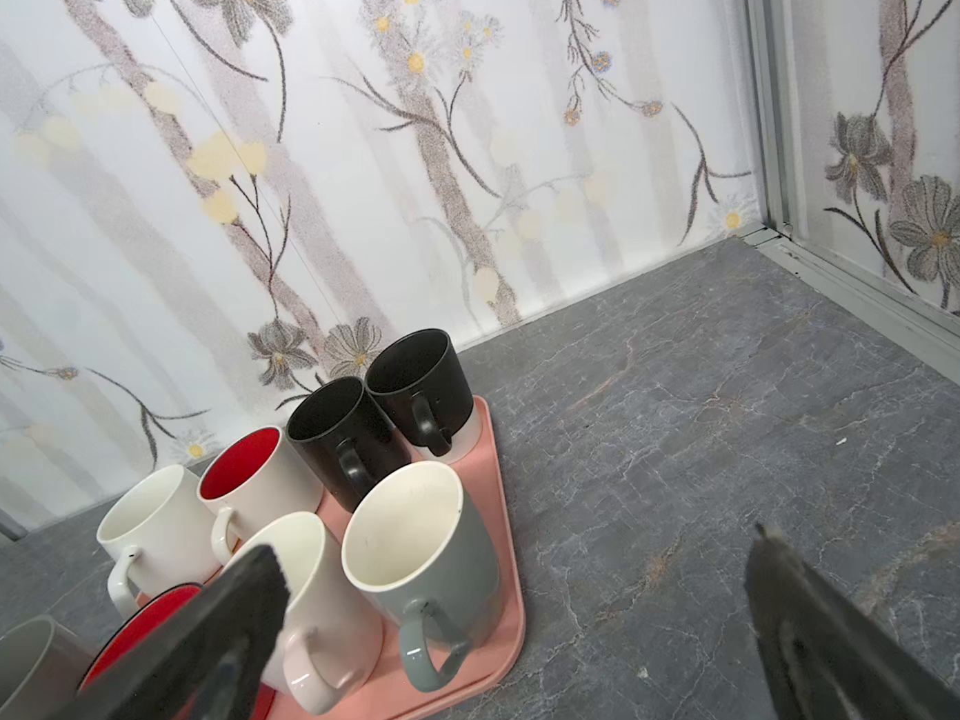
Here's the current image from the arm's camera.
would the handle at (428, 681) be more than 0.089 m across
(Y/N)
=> N
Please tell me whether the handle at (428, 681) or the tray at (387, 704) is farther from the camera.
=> tray
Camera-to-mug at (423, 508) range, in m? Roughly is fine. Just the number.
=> 0.32
